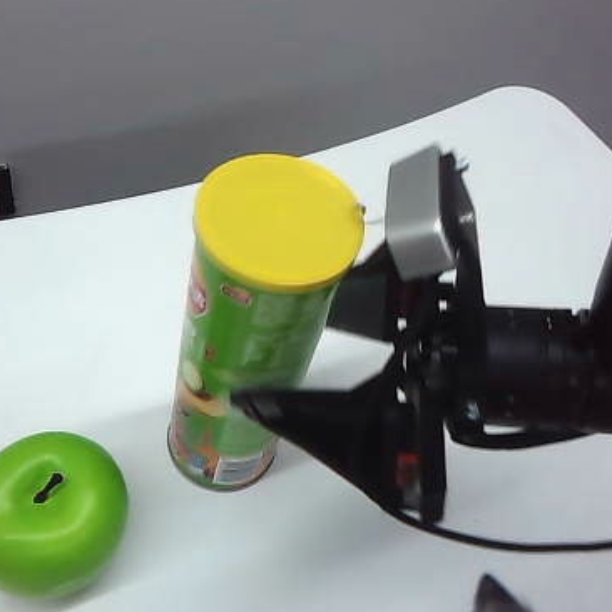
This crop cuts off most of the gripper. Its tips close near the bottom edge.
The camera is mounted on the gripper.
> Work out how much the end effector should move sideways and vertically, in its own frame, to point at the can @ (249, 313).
Right 0.3 cm and down 7.3 cm.
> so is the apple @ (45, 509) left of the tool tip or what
yes
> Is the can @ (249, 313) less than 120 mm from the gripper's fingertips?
no
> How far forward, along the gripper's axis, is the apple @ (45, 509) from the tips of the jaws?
20.6 cm.
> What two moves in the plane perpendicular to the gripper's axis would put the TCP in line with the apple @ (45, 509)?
Left 9.6 cm and down 18.7 cm.
